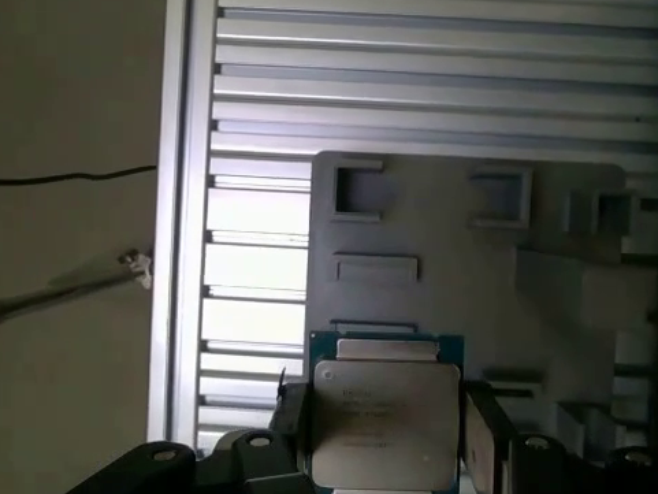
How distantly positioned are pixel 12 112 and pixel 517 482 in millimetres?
1403

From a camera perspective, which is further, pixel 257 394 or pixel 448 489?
pixel 257 394

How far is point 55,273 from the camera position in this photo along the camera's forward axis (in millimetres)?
1241

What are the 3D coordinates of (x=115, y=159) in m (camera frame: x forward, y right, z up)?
(1.222, -0.479, 0.197)

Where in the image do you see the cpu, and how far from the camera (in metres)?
[386, 430], 0.157 metres

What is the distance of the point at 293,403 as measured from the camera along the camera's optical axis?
5.74 inches

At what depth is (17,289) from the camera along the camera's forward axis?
124.8 cm

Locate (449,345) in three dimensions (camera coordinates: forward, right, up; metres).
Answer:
(0.165, 0.037, -0.030)

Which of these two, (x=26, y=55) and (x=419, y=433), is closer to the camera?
(x=419, y=433)

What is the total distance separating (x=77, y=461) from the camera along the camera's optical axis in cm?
126.8

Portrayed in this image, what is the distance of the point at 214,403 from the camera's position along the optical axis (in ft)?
1.301

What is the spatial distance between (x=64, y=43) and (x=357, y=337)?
130.9 cm

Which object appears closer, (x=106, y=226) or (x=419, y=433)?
(x=419, y=433)

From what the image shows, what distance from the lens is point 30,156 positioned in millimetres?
1233

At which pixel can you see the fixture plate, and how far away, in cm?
[450,231], 37.3 cm

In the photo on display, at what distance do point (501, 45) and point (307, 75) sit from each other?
0.451ft

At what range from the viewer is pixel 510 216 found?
35.5 centimetres

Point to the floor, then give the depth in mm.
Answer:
(30, 375), 1260 mm

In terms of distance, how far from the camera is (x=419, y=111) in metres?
0.377

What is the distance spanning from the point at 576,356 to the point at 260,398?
0.226m
